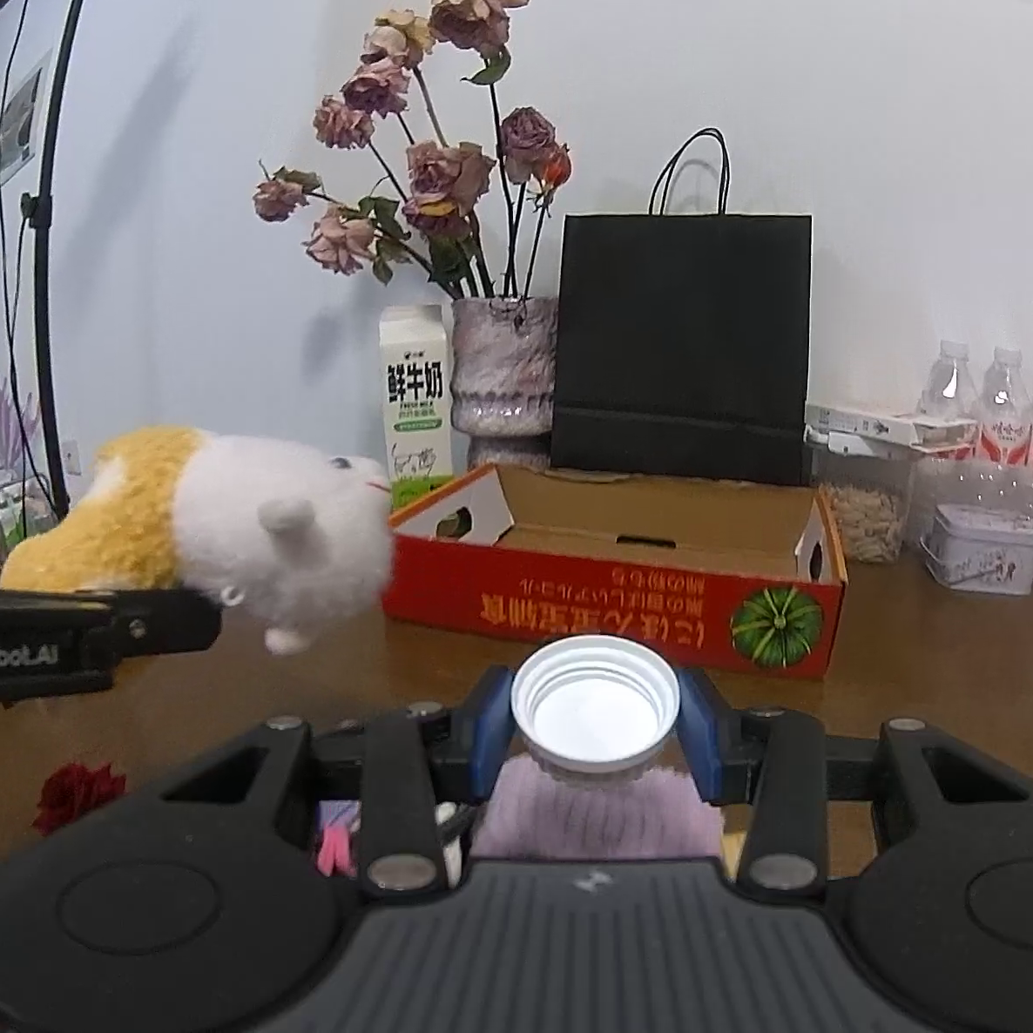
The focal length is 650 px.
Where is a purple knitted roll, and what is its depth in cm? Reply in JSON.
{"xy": [595, 812], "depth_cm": 23.0}
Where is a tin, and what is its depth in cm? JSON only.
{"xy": [982, 550], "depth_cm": 52.1}
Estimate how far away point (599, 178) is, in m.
0.671
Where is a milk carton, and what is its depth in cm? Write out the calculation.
Location: (418, 407)
Edges: (382, 407), (450, 403)
Size in pixels = √((450 - 382)² + (407 - 403)²) = 68 px
Actual size ≈ 7.3 cm
Distance from the camera = focal length × actual size / size in pixels = 650 × 7.3 / 68 = 69.8 cm
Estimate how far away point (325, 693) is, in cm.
37.5
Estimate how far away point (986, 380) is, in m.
0.590
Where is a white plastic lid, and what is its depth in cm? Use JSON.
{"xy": [595, 698], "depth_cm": 13.7}
